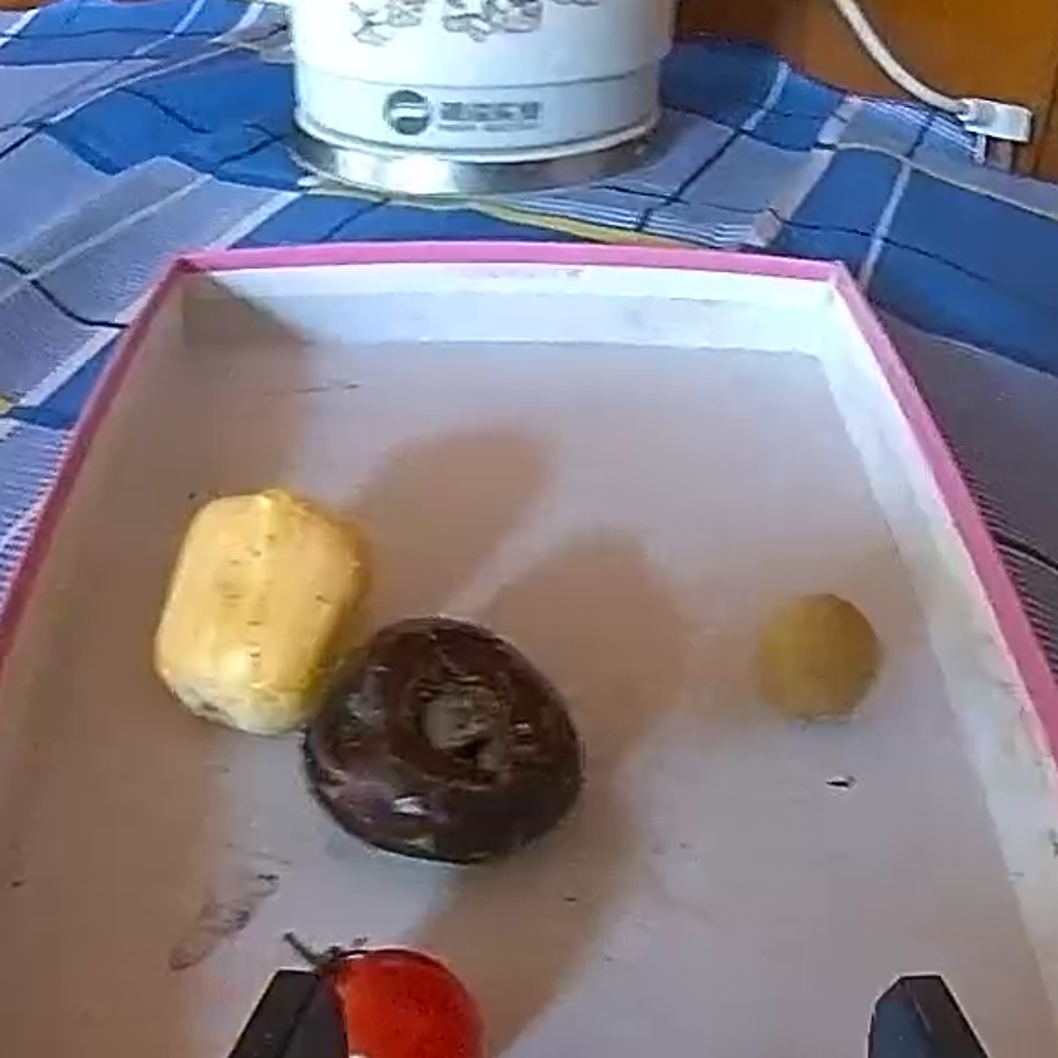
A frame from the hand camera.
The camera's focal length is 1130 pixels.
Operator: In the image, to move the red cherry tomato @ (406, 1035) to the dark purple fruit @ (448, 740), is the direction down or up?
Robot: Up.
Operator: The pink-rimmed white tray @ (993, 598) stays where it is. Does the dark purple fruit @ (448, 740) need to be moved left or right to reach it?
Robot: Right.
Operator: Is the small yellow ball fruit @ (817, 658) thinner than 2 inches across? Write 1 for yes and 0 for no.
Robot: 1
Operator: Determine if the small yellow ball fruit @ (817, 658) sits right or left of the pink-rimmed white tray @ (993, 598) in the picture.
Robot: Left.
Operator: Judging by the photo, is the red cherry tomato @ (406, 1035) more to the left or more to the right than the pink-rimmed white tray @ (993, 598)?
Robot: Left.
